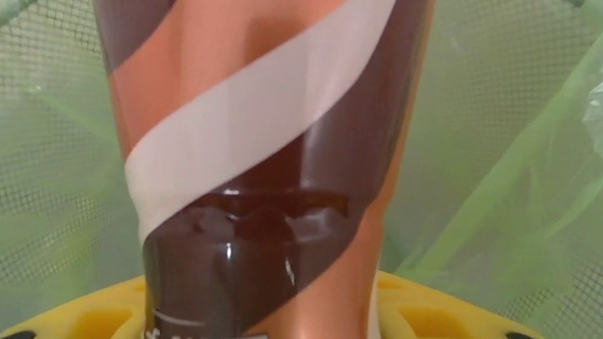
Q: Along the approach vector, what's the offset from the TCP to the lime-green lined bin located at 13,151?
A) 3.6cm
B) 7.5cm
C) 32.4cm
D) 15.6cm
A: B)
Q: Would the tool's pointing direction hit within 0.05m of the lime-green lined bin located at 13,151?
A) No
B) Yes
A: A)
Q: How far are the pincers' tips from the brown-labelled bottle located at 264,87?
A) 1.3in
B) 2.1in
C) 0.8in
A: B)
